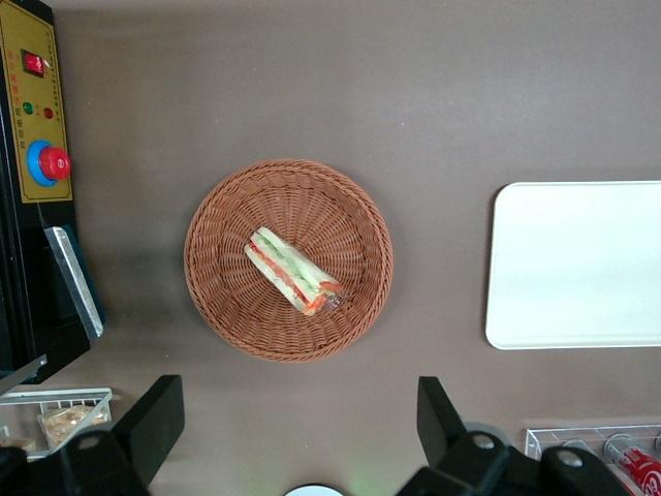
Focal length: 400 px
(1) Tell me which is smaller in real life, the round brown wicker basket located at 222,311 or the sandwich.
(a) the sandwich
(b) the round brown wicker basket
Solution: a
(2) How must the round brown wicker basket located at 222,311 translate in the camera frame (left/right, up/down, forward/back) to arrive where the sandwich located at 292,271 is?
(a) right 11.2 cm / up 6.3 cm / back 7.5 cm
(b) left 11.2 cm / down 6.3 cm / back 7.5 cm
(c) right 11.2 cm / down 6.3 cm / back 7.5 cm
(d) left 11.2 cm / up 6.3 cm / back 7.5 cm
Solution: a
